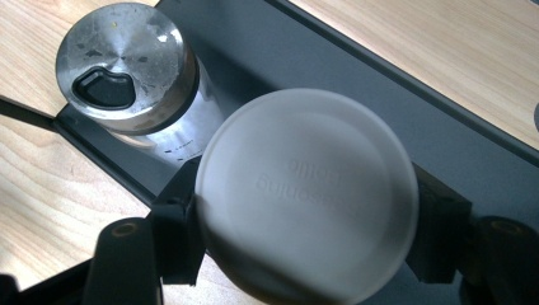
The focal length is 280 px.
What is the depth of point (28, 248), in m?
0.24
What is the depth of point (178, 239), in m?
0.07
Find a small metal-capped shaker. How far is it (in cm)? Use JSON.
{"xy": [134, 80], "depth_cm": 13.8}
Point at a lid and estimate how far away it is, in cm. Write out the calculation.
Pixel: (305, 189)
Edge pixels: (197, 196), (417, 196)
Size in pixels = 417 - 197 = 220 px
Actual size ~ 6.3 cm
Distance = focal length * actual size / size in pixels = 280 * 6.3 / 220 = 8.0 cm
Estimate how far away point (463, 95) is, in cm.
25.7
